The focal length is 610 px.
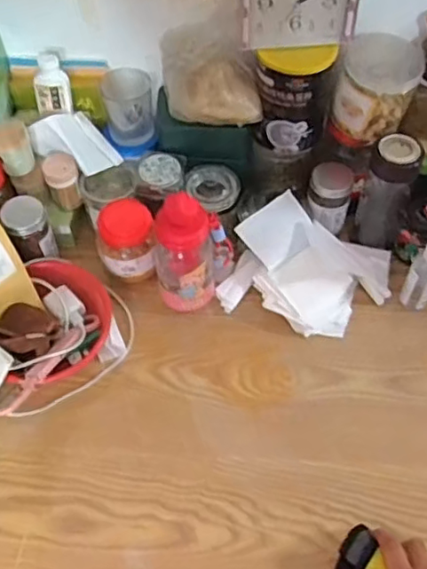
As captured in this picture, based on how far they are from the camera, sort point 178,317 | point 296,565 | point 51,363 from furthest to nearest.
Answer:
1. point 178,317
2. point 51,363
3. point 296,565

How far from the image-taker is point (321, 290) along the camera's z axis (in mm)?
841

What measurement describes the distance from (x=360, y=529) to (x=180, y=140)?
563mm

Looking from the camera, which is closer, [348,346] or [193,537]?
[193,537]

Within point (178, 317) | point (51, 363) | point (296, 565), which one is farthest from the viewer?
point (178, 317)

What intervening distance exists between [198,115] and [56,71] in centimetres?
20.7

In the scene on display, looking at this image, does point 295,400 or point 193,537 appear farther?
point 295,400

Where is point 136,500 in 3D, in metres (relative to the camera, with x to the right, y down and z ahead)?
(-0.092, 0.255, 0.727)

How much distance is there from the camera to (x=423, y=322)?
858 mm

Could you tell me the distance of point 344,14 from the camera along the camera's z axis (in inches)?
28.46

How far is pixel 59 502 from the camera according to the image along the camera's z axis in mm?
725

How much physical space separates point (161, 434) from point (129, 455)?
0.152ft

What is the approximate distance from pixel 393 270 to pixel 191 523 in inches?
17.59

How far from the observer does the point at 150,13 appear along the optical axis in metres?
0.79

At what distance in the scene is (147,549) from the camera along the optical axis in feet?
2.30

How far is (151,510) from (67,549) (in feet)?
0.34

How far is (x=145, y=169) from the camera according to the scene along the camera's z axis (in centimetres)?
83.4

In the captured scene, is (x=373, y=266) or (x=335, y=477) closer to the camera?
(x=335, y=477)

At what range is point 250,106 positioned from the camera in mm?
783

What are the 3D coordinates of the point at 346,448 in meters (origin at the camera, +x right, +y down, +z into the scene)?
(0.165, 0.203, 0.761)

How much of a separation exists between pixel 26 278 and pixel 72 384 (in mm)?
153

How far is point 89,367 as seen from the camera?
2.655ft

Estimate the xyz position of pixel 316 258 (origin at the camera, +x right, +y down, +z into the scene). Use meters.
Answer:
(0.140, -0.035, 0.832)
